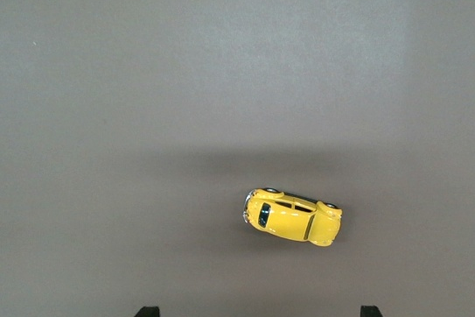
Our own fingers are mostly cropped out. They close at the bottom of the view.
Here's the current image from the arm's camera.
Tell me the sideways offset of the yellow beetle car at pixel (x=286, y=215) relative to the end effector. 14mm to the right
I want to know how far the yellow beetle car at pixel (x=286, y=215) is from the camera. 355mm
To line the tool tip up with the yellow beetle car at pixel (x=286, y=215), do you move up or down in the image? up
